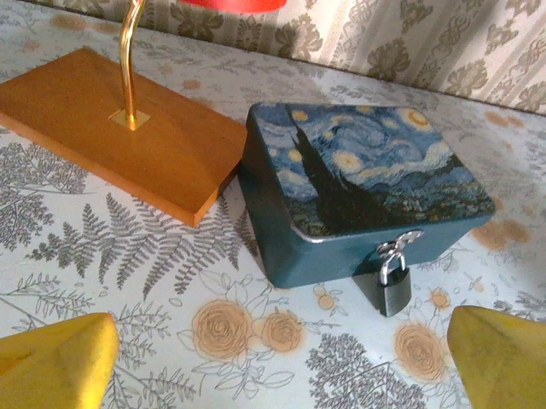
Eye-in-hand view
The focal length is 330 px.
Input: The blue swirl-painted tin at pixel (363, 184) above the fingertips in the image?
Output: Yes.
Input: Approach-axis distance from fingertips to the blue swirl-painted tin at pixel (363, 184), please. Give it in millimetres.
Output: 146 mm.
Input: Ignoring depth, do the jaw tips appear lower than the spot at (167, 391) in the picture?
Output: No.
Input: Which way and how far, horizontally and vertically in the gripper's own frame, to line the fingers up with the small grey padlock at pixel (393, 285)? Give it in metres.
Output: 0.084 m to the right, 0.087 m down.
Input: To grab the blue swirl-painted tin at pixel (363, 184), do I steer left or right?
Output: Right.
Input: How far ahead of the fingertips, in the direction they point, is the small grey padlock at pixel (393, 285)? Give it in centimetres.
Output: 12.3 cm.
